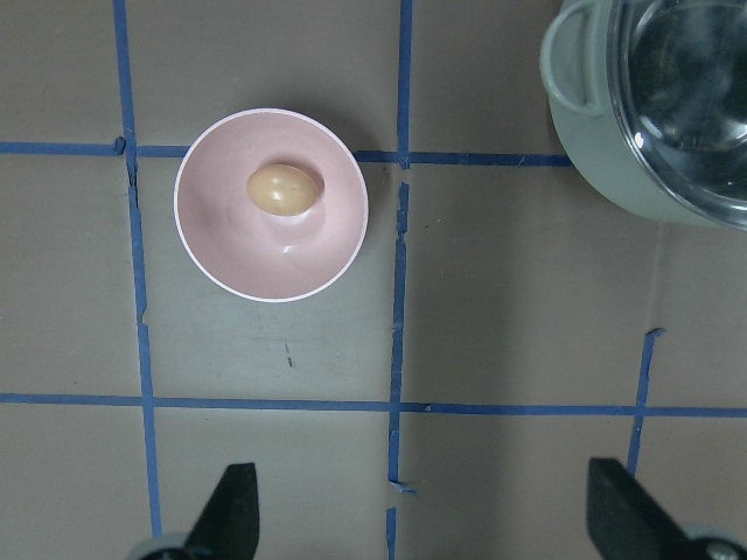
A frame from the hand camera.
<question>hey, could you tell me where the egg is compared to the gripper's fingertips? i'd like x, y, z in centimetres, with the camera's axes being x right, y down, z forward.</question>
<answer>(-9.2, -13.3, 28.7)</answer>
